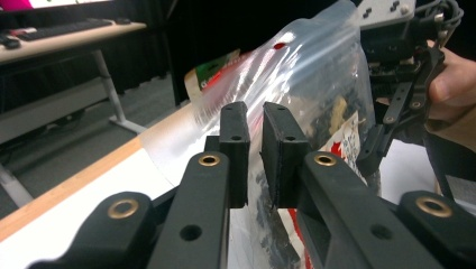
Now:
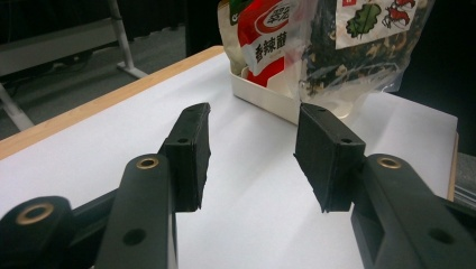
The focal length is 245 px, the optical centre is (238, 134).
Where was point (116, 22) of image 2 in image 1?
[105, 81]
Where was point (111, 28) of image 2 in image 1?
[101, 86]
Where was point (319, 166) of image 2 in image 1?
on the gripper
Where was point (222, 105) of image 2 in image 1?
hidden
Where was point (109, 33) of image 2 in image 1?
[99, 91]
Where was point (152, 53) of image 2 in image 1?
[142, 103]
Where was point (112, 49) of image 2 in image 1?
[104, 105]
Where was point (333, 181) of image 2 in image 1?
on the gripper
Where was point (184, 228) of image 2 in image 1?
out of view
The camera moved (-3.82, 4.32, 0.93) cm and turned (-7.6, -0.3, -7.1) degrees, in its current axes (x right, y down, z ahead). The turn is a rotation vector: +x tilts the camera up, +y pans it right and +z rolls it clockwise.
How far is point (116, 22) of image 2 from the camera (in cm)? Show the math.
Match in image 1: (105, 81)
Lens distortion: small
Corrected for the turn = (105, 81) rotated by (7.6, 0.3, 7.1) degrees = (111, 29)
Shift in y = 29 - 22 = 7 px, too small to triangulate
Depth by eye ≈ 162.5 cm
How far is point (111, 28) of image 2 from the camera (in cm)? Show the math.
Match in image 1: (101, 86)
Lens distortion: small
Corrected for the turn = (101, 86) rotated by (7.6, 0.3, 7.1) degrees = (106, 34)
Shift in y = 34 - 28 = 6 px, too small to triangulate
Depth by eye ≈ 166.8 cm
